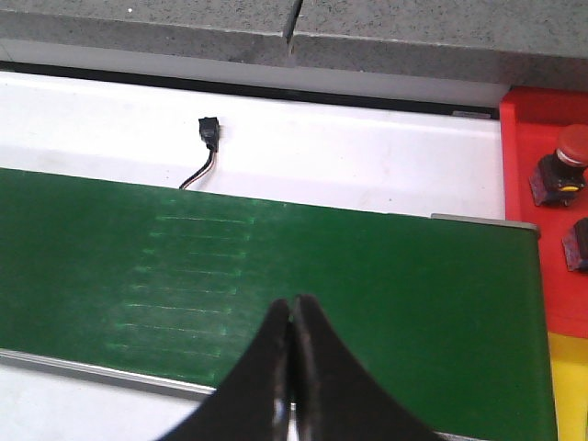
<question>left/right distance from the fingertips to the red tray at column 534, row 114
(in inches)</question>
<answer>Something like 9.5 inches right.</answer>
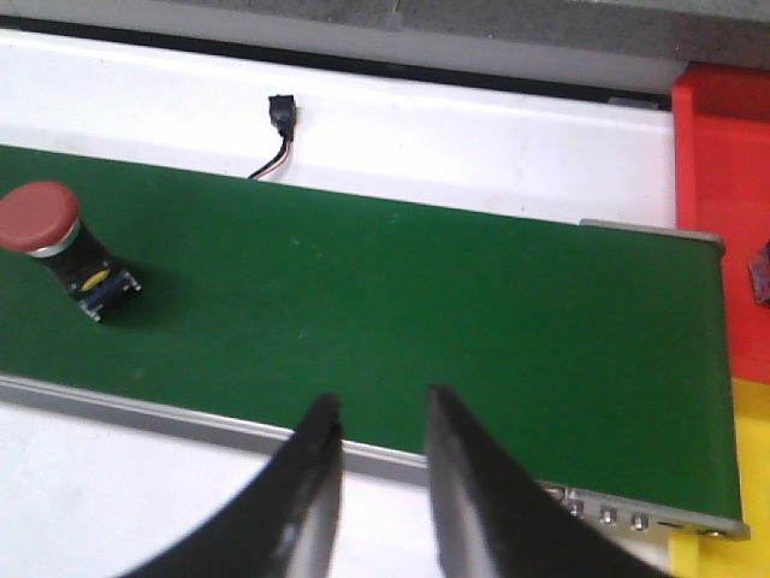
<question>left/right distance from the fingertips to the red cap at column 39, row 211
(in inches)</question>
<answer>Something like 6.2 inches left.</answer>
